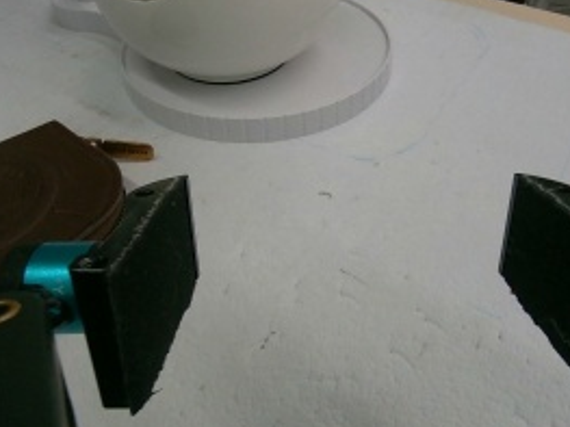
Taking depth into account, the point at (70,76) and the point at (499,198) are 26.3 cm apart.
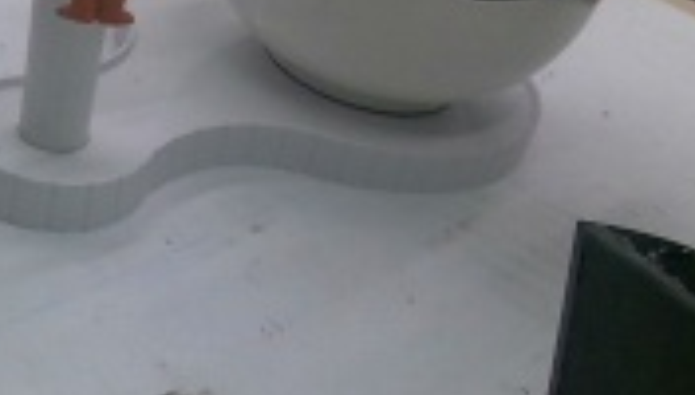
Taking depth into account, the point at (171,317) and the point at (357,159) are 9.9 cm apart.
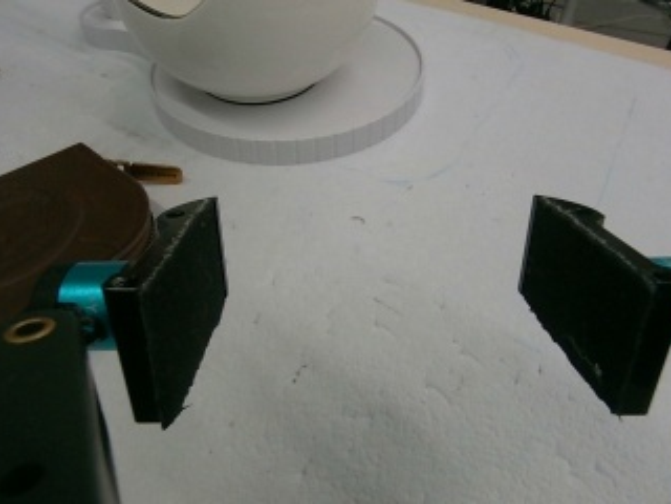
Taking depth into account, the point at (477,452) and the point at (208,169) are 17.8 cm apart.
